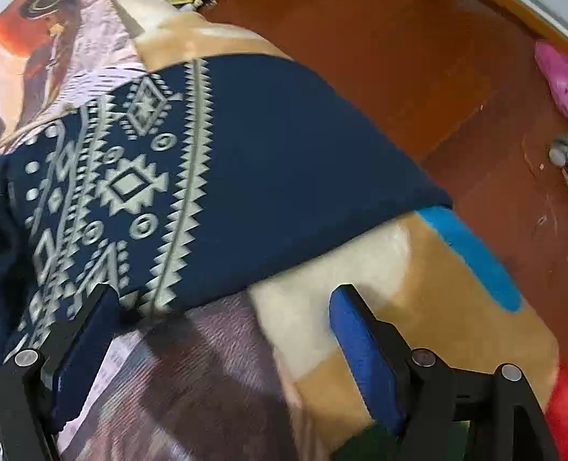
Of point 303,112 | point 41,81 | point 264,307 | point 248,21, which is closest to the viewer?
point 264,307

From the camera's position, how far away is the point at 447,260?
139 millimetres

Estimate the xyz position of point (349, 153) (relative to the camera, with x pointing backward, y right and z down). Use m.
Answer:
(-0.158, 0.033, -0.037)

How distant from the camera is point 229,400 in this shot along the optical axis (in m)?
0.10

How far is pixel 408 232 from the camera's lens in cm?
14.3

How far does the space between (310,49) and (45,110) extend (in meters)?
0.76

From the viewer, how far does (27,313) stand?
0.13 metres

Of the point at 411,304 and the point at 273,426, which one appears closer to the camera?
the point at 273,426

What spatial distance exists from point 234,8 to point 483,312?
3.897ft

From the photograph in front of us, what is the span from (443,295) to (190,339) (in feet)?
0.34

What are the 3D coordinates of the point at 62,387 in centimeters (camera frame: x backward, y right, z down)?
(-5.9, -4.9, 3.9)

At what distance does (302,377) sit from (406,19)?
3.220 ft

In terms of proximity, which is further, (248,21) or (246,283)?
(248,21)

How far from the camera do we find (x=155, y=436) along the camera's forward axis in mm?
102

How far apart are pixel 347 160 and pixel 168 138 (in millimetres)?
88

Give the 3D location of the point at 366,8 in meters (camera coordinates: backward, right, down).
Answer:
(-0.812, 0.276, -0.642)

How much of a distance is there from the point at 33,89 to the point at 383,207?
43.1 centimetres

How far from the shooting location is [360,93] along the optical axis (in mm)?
752

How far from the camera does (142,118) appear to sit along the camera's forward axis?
16.3 centimetres

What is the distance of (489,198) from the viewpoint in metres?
0.61

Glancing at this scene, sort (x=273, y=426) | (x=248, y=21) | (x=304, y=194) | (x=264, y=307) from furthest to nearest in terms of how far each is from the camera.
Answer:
1. (x=248, y=21)
2. (x=304, y=194)
3. (x=264, y=307)
4. (x=273, y=426)

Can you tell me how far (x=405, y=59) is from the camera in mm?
738
